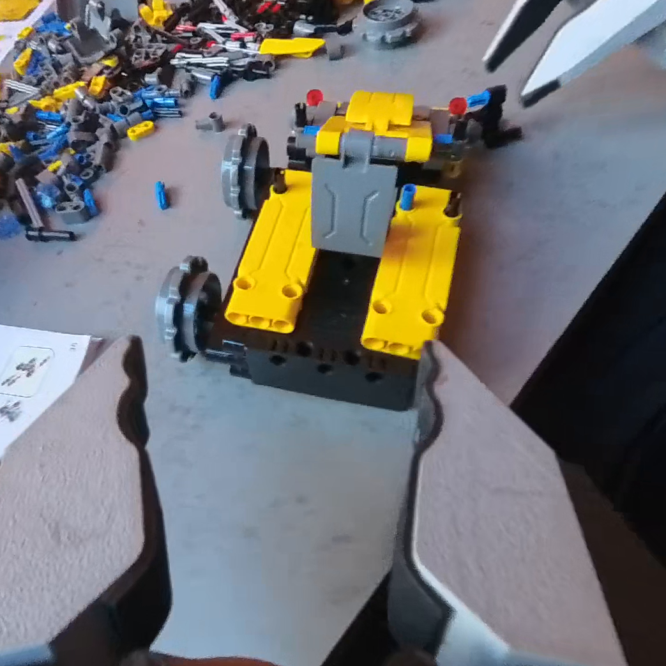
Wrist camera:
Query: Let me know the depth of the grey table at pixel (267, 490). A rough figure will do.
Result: Depth: 7 inches.
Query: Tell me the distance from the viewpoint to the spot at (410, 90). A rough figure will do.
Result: Estimated at 12 inches.
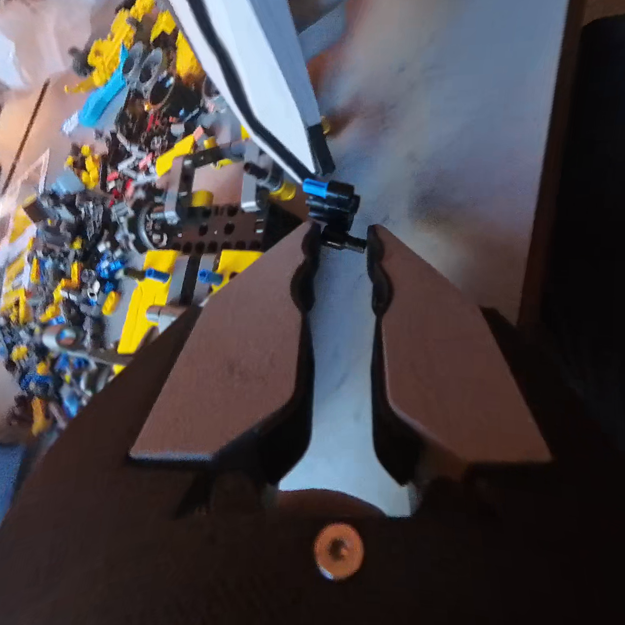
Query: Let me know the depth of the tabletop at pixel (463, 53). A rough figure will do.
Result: Depth: 6 inches.
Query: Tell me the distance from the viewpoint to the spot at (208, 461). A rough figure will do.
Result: Estimated at 3 inches.
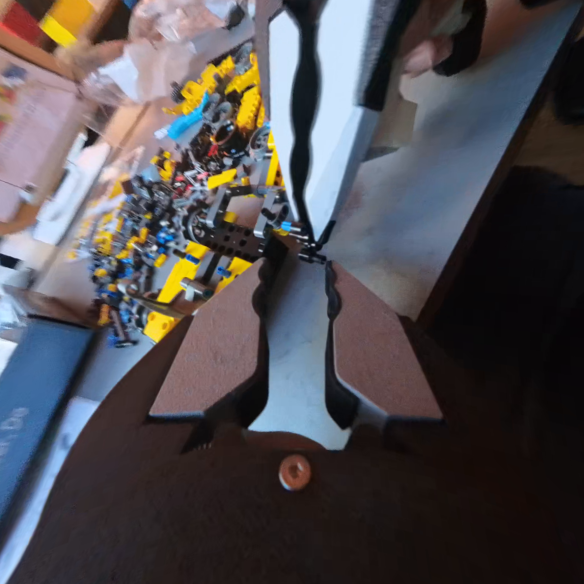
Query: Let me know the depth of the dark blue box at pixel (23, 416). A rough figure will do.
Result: Depth: 10 inches.
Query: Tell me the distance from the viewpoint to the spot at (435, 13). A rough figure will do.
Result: Estimated at 4 inches.
